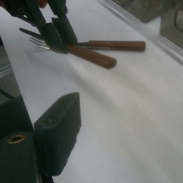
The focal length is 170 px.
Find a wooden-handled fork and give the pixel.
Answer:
(91, 56)

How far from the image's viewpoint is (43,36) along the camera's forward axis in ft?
0.695

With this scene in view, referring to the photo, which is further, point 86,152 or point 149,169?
point 86,152

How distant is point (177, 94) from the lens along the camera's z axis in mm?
203

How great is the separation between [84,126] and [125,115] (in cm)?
5.2

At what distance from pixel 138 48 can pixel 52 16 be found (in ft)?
0.715

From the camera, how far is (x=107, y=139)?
194mm

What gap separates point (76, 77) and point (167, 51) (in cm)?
14.9

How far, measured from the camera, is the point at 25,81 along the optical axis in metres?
0.280

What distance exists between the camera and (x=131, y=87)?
227 millimetres

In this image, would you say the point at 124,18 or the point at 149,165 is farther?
the point at 124,18

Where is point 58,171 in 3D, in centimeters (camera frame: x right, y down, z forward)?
(-1.3, 3.4, 7.3)

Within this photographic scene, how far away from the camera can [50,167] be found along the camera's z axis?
72 mm

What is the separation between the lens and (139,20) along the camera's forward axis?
0.310 m

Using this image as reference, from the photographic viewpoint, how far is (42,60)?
300mm

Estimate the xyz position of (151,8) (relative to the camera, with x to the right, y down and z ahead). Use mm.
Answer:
(106, -148, 279)

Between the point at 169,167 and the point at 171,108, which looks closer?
the point at 169,167

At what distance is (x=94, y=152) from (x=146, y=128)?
66mm
